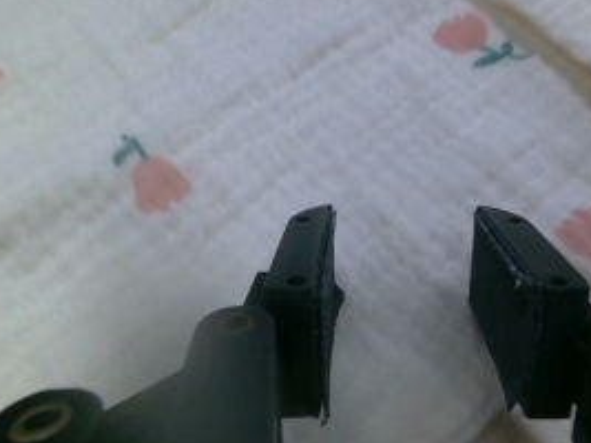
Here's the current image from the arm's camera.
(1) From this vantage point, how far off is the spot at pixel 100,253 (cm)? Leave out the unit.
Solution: 14.3
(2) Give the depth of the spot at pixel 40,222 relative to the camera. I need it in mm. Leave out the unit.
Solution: 151
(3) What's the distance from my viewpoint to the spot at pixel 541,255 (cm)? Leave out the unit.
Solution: 7.1
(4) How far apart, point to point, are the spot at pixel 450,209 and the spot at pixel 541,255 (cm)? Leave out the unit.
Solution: 5.6
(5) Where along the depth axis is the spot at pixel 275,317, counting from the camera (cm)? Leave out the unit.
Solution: 7.2
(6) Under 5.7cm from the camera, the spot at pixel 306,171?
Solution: no
